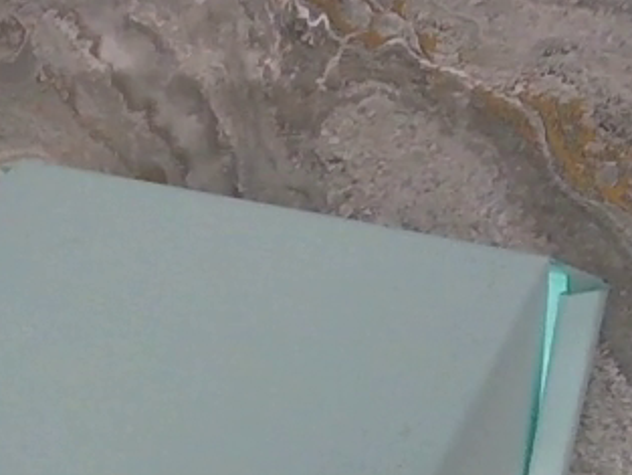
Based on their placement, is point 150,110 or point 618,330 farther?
point 150,110

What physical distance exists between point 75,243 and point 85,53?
0.108 metres

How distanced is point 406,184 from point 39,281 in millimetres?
92

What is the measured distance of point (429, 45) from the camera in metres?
0.201

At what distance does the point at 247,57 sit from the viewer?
0.227 m

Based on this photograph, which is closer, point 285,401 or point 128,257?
point 285,401

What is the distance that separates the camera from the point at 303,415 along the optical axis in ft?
0.399

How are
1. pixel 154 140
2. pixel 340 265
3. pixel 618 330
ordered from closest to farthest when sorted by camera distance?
pixel 340 265 → pixel 618 330 → pixel 154 140

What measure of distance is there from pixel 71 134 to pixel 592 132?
16.4 centimetres

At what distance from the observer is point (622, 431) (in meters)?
0.174

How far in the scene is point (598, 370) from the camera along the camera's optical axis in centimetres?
17.7

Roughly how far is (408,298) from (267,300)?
0.085 ft

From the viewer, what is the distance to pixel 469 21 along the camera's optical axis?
19.6 cm

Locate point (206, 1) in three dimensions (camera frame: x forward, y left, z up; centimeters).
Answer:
(23.5, 3.2, 6.9)

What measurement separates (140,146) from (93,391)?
0.125 meters

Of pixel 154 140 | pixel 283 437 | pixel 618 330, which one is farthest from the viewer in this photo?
pixel 154 140

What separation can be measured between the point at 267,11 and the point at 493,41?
2.62 inches

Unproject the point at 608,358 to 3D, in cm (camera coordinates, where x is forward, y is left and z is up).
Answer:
(17.6, -6.5, -2.7)

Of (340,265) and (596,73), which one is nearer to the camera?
(340,265)

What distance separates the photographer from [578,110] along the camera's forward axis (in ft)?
0.598

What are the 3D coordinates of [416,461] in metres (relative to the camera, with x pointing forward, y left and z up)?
(0.112, -0.014, -0.032)

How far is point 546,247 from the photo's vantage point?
0.184 metres

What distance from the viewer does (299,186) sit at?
21.7cm
